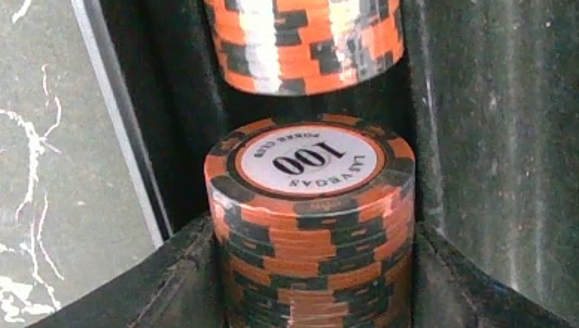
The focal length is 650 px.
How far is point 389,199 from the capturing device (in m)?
0.11

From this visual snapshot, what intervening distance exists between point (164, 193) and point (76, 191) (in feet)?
0.23

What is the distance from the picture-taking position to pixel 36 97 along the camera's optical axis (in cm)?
18.2

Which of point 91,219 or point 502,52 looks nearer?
point 502,52

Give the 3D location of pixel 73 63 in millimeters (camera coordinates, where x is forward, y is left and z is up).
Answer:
(175, 57, 27)

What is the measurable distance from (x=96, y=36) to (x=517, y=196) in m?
0.12

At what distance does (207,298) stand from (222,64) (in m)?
0.05

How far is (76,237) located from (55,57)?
0.197ft

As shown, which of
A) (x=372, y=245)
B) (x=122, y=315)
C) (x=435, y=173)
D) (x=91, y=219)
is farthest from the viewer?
(x=91, y=219)

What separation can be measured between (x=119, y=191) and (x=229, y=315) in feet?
0.25

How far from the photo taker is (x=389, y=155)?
0.12 metres

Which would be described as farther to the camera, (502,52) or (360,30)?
(502,52)

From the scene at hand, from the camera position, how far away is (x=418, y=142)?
0.485 feet

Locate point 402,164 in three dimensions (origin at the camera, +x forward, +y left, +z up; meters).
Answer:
(0.120, -0.021, 0.000)

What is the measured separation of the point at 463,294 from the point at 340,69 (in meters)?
0.05

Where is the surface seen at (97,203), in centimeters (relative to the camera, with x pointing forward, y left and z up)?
(19.8, 5.8, -1.2)

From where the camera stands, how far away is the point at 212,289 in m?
0.12

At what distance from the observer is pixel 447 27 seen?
145 mm

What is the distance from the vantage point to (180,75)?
13.7 centimetres

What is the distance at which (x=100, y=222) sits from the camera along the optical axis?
0.20 m

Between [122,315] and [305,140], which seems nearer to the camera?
[122,315]

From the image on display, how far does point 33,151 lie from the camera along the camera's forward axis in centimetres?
19.1

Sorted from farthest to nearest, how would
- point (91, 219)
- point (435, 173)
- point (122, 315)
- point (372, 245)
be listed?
1. point (91, 219)
2. point (435, 173)
3. point (372, 245)
4. point (122, 315)
